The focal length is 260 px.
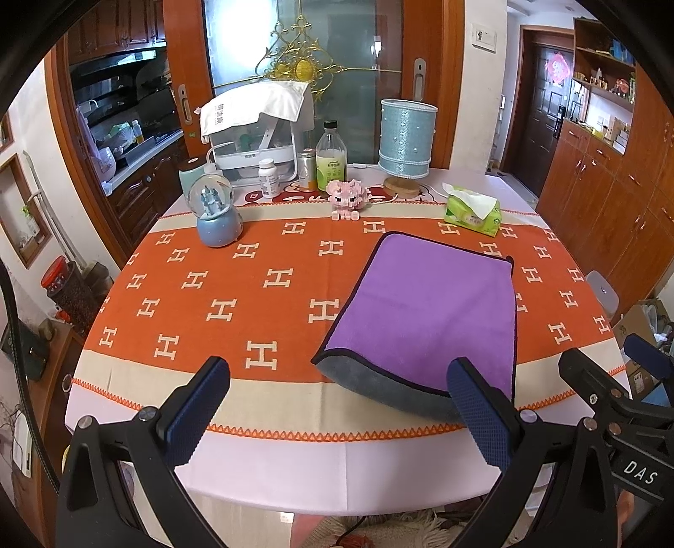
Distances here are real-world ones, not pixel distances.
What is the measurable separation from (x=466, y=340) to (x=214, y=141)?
773mm

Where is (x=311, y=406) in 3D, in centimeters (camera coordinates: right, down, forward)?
(-3.0, 15.4, 30.5)

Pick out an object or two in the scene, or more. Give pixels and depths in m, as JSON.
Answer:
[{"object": "orange H-patterned tablecloth", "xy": [211, 295], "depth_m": 0.432}]

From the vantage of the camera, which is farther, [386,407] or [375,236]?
[375,236]

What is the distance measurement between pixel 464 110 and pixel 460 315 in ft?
2.32

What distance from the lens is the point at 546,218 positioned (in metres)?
1.69

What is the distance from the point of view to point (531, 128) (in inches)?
79.53

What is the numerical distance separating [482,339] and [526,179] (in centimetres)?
324.4

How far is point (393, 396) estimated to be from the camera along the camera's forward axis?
0.976ft

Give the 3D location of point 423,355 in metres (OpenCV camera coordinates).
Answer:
(0.125, 0.099, 0.342)

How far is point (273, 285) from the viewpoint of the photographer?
0.44 meters

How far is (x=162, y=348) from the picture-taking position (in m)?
0.36

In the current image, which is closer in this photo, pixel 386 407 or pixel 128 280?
pixel 386 407

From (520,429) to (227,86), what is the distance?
97.4cm

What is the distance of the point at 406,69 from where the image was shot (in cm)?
56.6

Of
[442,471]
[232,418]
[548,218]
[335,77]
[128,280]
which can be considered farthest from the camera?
[548,218]

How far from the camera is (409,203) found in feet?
2.03

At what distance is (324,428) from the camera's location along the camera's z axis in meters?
0.28
